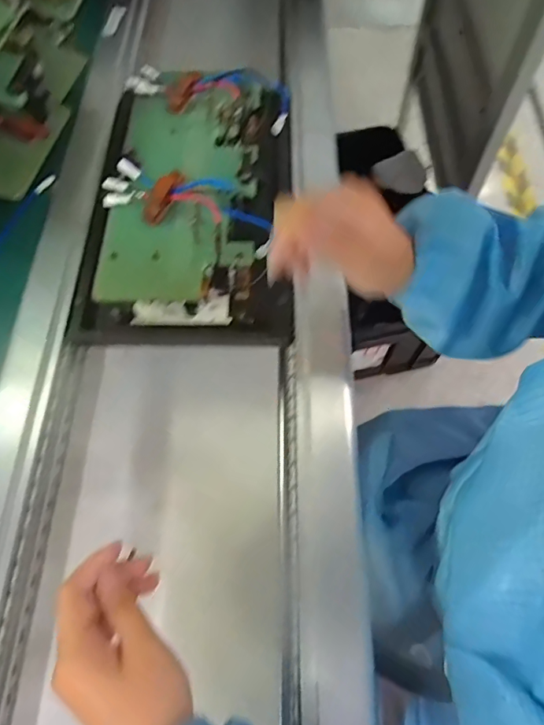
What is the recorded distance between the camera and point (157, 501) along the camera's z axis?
17.72 inches

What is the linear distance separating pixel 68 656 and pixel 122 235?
1.029 feet

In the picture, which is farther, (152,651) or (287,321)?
(287,321)

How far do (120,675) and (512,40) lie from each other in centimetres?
108.9

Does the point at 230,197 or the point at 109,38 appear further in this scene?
the point at 109,38

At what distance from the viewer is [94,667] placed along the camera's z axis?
0.257 metres

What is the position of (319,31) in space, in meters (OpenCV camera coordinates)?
(0.062, -0.438, 0.597)

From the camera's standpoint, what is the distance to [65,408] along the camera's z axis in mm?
407

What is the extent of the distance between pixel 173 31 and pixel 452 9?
67.6 centimetres

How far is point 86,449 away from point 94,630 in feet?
0.779

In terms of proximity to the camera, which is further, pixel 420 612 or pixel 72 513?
pixel 72 513

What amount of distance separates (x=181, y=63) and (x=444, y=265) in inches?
35.88

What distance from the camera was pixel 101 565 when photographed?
290 mm

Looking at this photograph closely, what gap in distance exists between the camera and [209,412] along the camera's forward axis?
0.487 meters

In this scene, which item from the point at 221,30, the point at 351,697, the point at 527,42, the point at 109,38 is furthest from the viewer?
the point at 221,30

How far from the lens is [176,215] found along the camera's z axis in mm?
405

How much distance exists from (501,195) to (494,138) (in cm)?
56.6

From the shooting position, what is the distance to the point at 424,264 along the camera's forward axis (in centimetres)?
31.6

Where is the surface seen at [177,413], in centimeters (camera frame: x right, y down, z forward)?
(-10.0, 5.4, 48.1)

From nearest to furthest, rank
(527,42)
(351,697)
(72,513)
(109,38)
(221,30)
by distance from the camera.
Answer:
(351,697), (72,513), (109,38), (527,42), (221,30)

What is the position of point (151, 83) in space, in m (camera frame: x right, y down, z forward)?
(-0.128, -0.297, 0.480)

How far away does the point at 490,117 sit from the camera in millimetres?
1001

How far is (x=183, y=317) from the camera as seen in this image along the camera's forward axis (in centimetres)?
42.0
